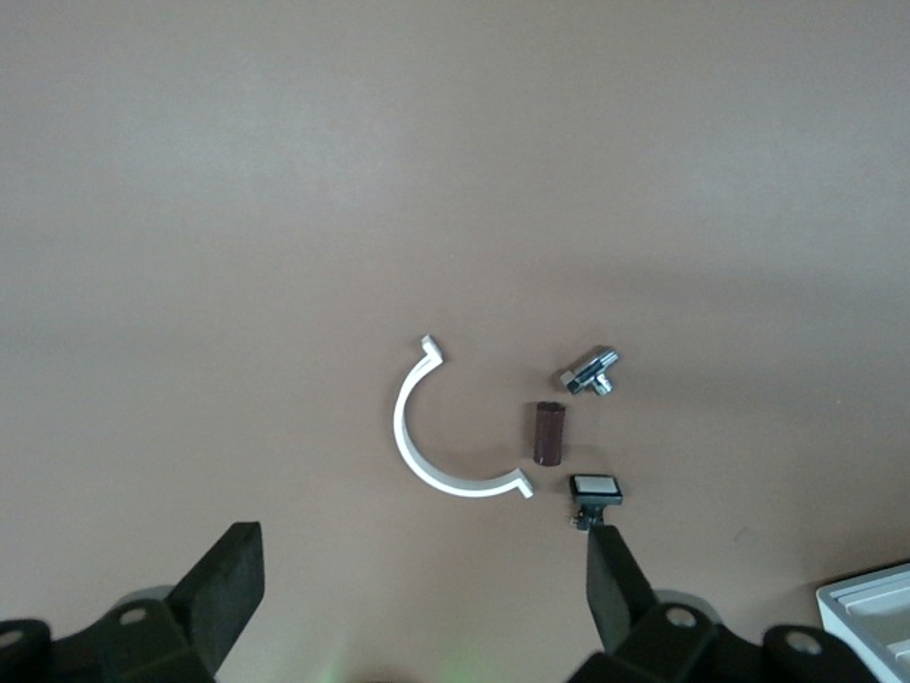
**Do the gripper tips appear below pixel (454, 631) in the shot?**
No.

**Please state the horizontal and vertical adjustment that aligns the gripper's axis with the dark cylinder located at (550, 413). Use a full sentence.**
It's 101 mm right and 37 mm down in the gripper's frame.

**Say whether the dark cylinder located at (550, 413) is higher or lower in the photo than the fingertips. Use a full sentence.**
The dark cylinder located at (550, 413) is higher in the photo.

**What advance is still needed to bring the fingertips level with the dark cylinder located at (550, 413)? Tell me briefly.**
Looks like 383 mm.

